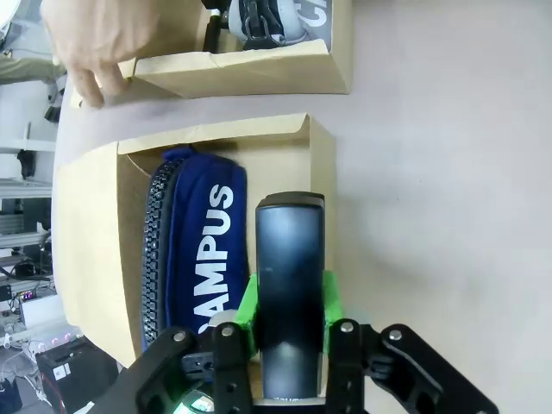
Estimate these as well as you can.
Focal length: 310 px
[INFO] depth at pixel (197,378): 96 mm
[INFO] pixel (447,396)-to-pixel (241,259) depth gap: 214 mm
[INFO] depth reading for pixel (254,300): 126 mm
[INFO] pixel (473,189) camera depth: 235 mm
